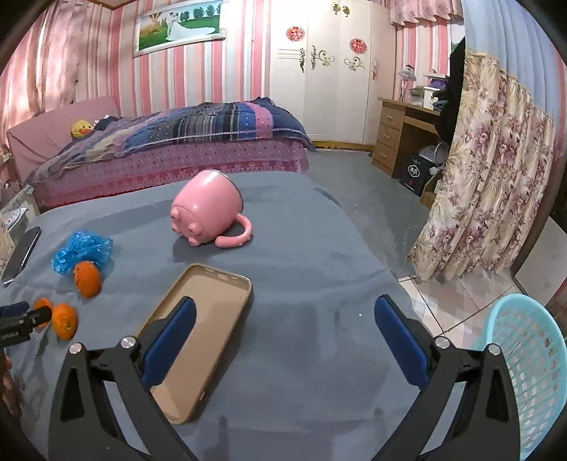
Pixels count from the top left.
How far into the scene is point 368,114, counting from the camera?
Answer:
228.2 cm.
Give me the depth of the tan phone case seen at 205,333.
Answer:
15.9 cm.
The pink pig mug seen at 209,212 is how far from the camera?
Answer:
23.2 cm.
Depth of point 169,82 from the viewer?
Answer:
211.9 cm.
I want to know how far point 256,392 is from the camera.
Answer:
12.6 cm.
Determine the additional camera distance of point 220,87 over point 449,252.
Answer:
164.8 cm.
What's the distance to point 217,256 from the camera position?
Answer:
23.8 cm.
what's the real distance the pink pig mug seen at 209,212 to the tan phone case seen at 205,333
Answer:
13.0 cm.
